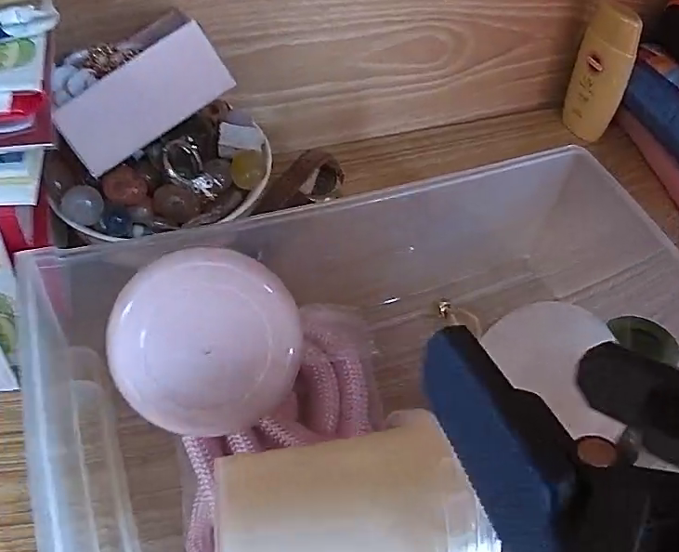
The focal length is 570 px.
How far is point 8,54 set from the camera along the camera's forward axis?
0.497ft

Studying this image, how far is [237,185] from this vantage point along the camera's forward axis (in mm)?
246

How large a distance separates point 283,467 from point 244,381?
0.041 metres

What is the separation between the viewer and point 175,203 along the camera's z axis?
228 millimetres

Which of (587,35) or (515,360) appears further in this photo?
(587,35)

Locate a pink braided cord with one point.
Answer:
[331, 391]

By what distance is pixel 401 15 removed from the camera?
31.3 cm

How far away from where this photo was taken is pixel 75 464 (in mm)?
175

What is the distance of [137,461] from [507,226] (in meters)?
0.201

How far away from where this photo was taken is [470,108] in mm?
391

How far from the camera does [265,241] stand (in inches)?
8.27

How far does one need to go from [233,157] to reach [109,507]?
15.9cm

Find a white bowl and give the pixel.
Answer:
[253, 192]

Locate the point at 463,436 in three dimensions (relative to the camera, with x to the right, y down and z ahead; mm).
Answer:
(24, 30, 103)

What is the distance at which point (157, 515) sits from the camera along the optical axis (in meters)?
0.199

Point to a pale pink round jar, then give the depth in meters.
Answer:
(203, 338), 0.169 meters

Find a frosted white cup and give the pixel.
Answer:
(331, 537)

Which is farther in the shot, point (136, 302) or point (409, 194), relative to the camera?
point (409, 194)

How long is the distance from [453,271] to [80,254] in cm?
18.2

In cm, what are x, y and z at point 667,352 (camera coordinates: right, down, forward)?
(14.1, 3.8, 21.4)
